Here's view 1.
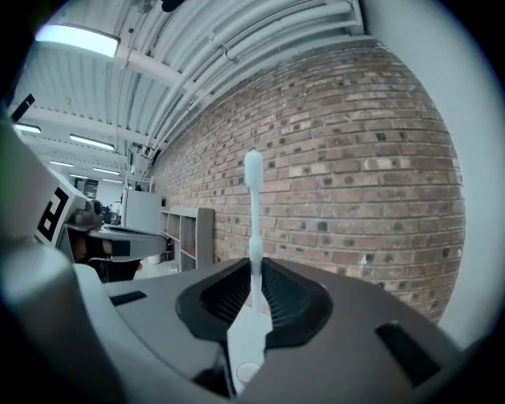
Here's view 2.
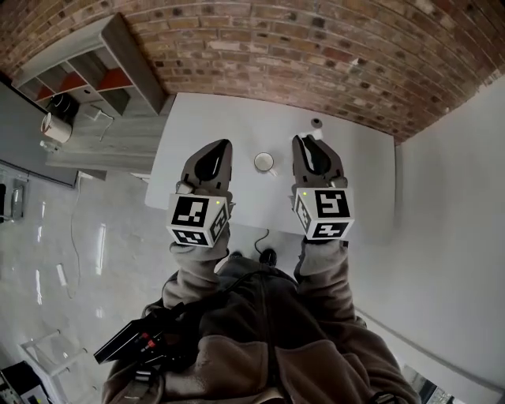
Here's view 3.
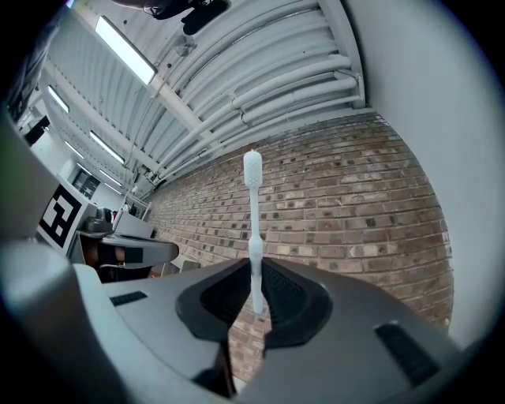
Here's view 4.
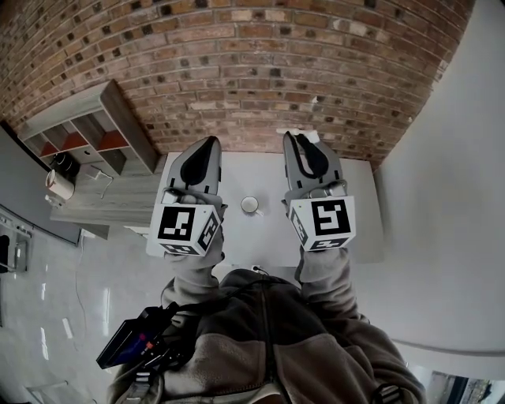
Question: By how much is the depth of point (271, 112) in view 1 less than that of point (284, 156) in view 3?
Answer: 0.218 metres

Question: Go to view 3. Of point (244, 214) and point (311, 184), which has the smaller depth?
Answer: point (311, 184)

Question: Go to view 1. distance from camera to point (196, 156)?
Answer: approx. 1.083 metres

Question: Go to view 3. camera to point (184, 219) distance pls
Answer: approx. 1.115 metres

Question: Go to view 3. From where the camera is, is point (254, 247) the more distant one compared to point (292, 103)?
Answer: no

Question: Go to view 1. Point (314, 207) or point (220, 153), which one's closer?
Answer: point (314, 207)

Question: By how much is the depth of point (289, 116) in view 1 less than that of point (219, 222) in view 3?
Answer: 0.286 metres

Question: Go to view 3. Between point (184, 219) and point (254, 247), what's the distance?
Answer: approx. 1.252 metres

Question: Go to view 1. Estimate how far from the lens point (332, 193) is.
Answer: approx. 0.423 metres

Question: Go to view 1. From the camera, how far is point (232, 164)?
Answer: approx. 0.756 metres

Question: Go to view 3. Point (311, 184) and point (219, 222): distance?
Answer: approx. 0.660 metres

